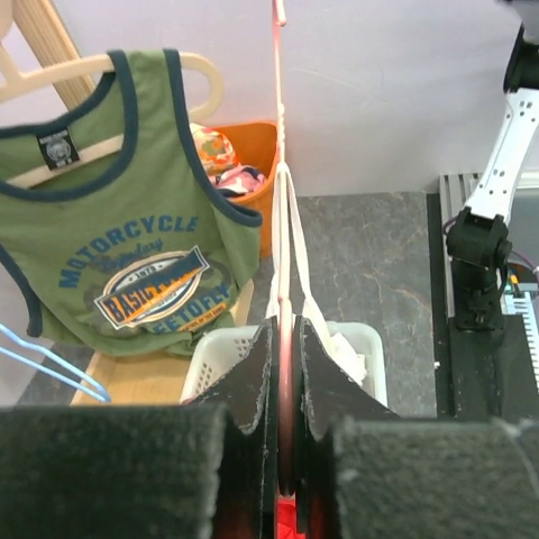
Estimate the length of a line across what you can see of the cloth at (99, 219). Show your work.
Real size ~ 35.5 cm
Edges: (50, 122), (164, 348)
Size in pixels = sqrt((164 - 50)**2 + (348 - 122)**2) = 253 px
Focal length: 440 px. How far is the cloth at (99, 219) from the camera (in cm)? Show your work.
Depth = focal length * real size / size in pixels = 440 * 35.5 / 253 = 61.7 cm
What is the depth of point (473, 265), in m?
0.658
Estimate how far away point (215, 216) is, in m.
0.657
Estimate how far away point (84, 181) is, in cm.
55.9
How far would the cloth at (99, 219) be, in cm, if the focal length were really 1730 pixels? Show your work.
Depth = focal length * real size / size in pixels = 1730 * 35.5 / 253 = 242.7 cm
